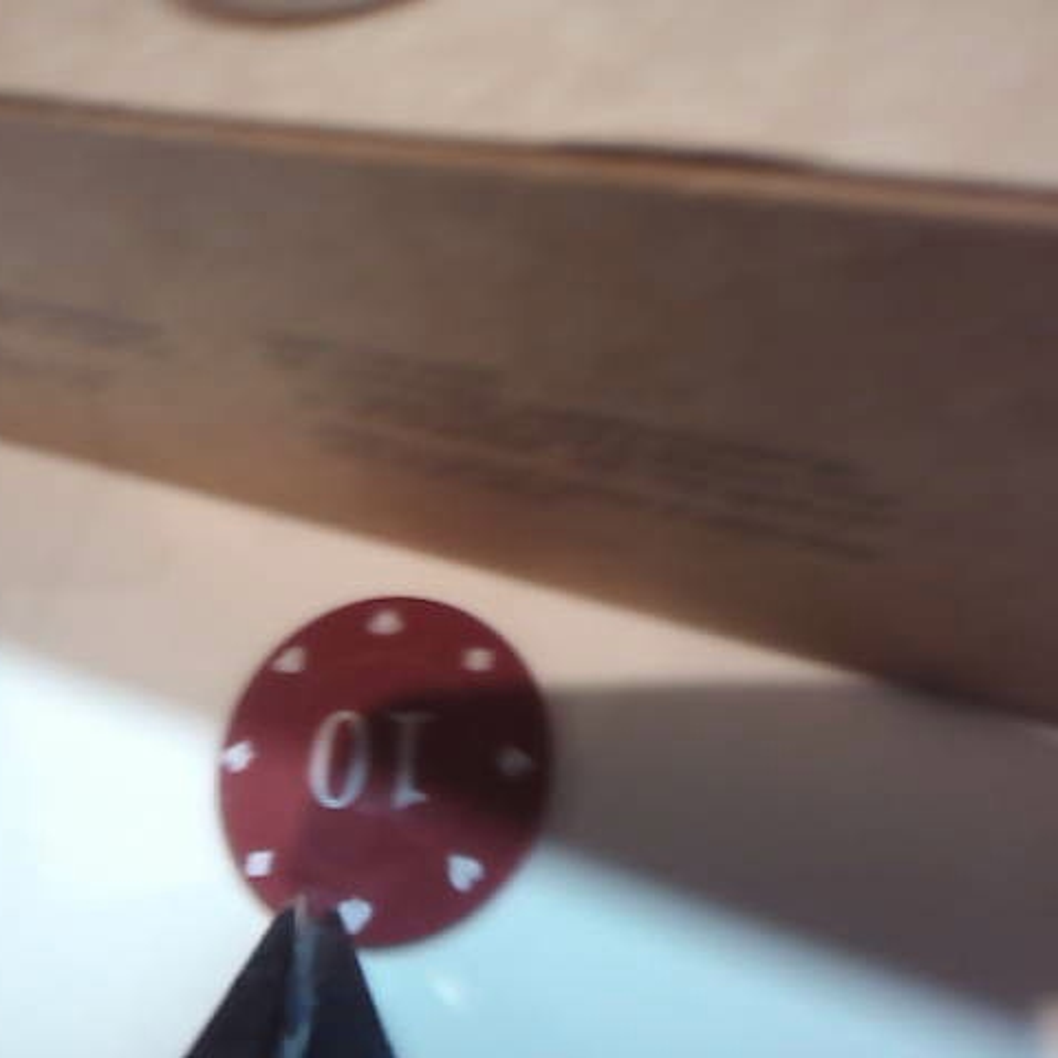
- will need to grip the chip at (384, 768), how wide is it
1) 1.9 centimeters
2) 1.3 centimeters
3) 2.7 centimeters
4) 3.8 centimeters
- 4
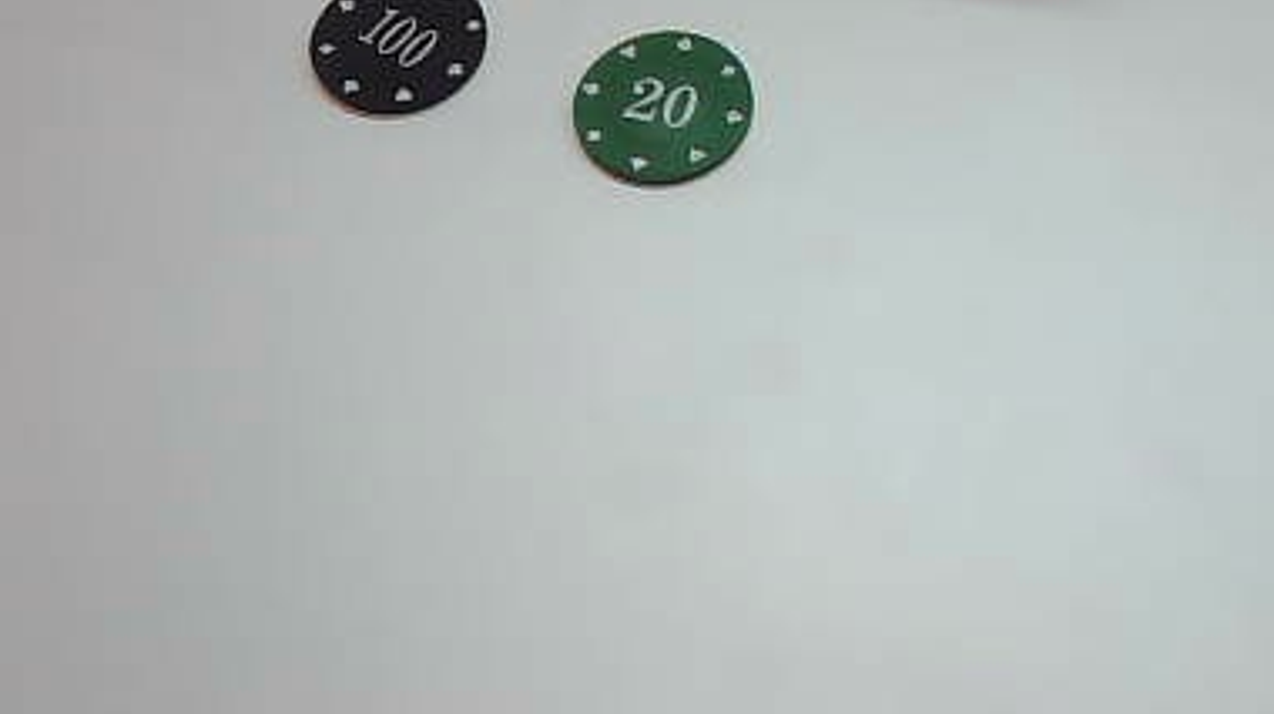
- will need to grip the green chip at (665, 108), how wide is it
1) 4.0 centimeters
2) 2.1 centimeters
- 1
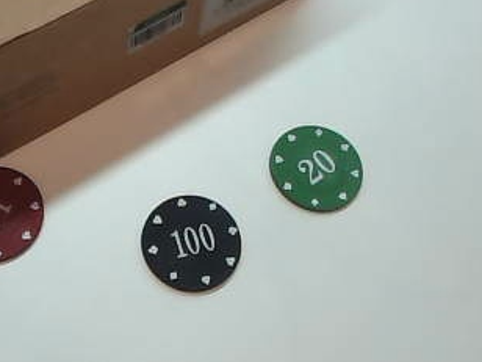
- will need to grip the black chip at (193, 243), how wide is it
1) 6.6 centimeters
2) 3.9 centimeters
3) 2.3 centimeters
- 2
